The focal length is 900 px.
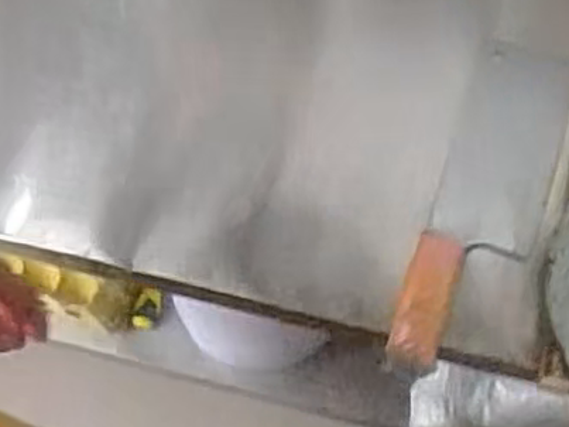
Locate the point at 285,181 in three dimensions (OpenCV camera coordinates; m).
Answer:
(0.001, -0.025, 0.718)

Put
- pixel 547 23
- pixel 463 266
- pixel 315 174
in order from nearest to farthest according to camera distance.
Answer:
pixel 463 266, pixel 315 174, pixel 547 23

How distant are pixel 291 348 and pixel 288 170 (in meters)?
0.434

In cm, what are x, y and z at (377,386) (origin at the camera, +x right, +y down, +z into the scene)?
(11.5, 21.5, 109.8)

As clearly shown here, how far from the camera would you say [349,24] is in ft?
3.003

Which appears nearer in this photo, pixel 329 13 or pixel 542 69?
pixel 542 69

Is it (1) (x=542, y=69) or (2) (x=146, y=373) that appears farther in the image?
(2) (x=146, y=373)

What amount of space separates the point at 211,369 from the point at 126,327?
0.126m

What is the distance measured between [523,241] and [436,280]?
0.073m

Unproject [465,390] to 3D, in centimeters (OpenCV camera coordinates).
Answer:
(22.0, 21.6, 107.0)

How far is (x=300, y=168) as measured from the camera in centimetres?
72.2

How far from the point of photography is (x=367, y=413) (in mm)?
1129

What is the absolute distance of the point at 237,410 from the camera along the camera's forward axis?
125.5 centimetres

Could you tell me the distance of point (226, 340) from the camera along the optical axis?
1.136m

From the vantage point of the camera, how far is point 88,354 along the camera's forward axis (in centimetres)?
122.7

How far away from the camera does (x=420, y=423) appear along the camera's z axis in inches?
43.14

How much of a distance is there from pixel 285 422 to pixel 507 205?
69.0 centimetres

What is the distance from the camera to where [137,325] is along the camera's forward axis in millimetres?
1205

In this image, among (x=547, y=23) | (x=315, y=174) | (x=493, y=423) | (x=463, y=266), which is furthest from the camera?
(x=493, y=423)

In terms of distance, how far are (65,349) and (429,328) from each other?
744 mm

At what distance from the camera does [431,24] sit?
890 mm

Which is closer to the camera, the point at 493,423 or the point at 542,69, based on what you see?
the point at 542,69

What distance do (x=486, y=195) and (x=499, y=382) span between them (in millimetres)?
484
